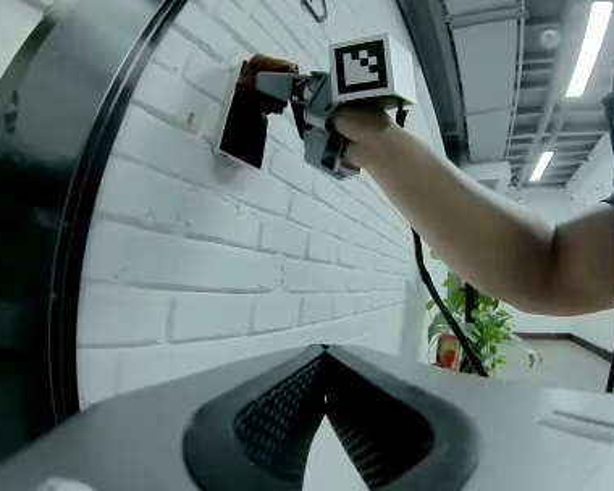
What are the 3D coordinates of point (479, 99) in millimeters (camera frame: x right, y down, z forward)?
(1923, -1644, 2090)

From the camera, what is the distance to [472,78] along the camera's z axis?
1.820 m

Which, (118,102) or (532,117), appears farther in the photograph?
(532,117)

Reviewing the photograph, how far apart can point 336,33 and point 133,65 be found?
64.1cm

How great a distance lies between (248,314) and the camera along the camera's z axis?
0.362 metres

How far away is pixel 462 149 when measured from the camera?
3444mm

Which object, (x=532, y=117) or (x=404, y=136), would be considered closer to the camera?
(x=404, y=136)

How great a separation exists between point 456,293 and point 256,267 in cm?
133.4

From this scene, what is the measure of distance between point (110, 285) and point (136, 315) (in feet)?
0.143

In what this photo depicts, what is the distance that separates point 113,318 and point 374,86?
35.0cm

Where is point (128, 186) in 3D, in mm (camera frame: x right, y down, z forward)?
(-188, -59, 223)

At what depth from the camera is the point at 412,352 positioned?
1.364 meters

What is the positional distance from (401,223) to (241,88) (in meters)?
0.943

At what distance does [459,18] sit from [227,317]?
2.435 m

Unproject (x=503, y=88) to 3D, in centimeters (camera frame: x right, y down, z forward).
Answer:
(202.9, -163.6, 178.6)

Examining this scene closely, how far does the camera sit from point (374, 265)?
2.580 ft

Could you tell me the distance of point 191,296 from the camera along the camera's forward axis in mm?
289

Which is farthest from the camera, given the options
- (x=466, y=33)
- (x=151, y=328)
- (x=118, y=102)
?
(x=466, y=33)

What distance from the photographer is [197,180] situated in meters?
0.290

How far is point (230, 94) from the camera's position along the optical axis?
294 millimetres

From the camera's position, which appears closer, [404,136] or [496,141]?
[404,136]

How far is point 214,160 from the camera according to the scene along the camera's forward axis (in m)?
0.306

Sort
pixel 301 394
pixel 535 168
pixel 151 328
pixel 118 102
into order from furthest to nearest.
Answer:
1. pixel 535 168
2. pixel 151 328
3. pixel 118 102
4. pixel 301 394
